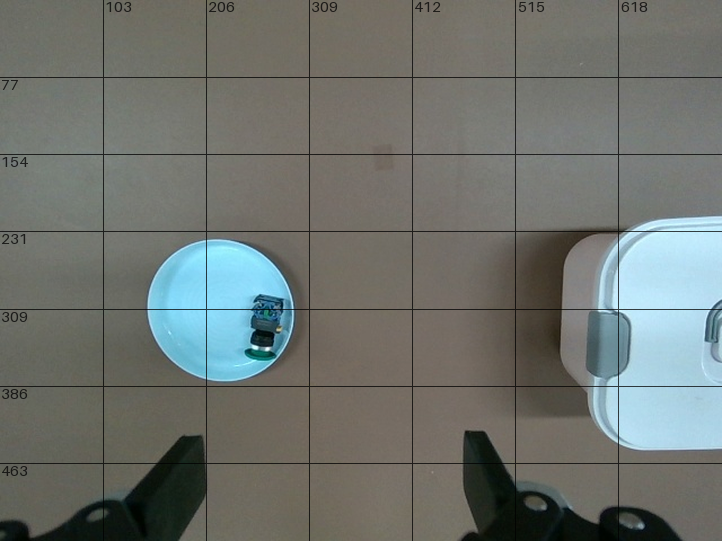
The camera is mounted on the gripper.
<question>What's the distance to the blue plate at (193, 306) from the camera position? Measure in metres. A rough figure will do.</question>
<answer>0.57 m</answer>
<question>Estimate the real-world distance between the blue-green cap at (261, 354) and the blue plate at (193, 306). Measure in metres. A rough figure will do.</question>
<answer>0.11 m</answer>
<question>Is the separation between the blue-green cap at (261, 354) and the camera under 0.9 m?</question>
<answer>yes</answer>
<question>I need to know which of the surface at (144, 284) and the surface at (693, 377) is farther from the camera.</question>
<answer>the surface at (144, 284)</answer>
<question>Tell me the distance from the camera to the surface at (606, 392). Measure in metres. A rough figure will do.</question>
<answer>0.42 m</answer>
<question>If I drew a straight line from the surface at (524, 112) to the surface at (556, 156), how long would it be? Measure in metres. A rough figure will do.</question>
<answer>0.07 m</answer>
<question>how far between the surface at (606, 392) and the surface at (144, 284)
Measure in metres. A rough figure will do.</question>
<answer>0.55 m</answer>
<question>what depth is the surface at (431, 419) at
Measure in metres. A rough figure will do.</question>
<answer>0.60 m</answer>
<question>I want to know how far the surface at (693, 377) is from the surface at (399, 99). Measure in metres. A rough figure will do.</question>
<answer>0.43 m</answer>
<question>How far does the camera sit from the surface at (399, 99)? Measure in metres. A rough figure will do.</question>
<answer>0.53 m</answer>
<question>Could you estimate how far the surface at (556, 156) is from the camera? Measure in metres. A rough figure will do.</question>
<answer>0.54 m</answer>
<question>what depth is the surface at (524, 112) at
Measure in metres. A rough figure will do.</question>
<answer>0.53 m</answer>
